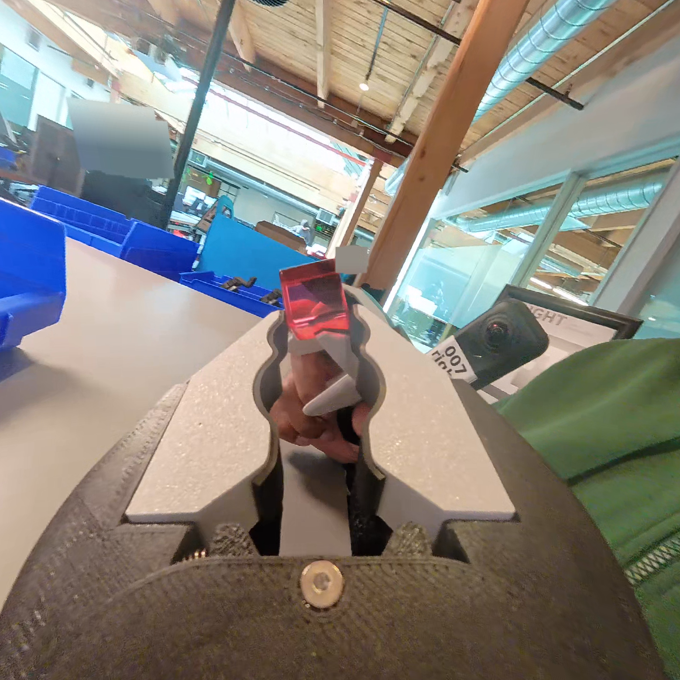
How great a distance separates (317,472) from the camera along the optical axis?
0.930 feet

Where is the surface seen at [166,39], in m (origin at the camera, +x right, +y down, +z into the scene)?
(-2.446, -4.160, 4.860)

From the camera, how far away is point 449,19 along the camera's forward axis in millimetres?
3121

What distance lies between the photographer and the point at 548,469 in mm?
73

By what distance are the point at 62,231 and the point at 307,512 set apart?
27.2 centimetres

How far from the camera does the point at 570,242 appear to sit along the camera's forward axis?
351.4 cm

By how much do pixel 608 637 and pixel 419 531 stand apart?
2.7cm

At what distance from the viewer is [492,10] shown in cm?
159.5

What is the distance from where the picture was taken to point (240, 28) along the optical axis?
181.13 inches

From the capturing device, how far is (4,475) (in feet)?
0.54

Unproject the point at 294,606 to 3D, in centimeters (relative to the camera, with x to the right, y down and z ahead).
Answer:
(-0.6, 3.7, 4.7)

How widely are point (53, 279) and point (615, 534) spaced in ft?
1.34

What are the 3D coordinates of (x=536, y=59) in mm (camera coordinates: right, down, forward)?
(1196, -1722, 2288)

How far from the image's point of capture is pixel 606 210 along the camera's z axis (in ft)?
10.29

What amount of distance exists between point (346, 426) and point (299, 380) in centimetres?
5.0

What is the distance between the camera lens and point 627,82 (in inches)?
106.61

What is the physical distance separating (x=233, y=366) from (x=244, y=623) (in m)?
0.06

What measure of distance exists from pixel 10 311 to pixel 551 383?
1.444 ft
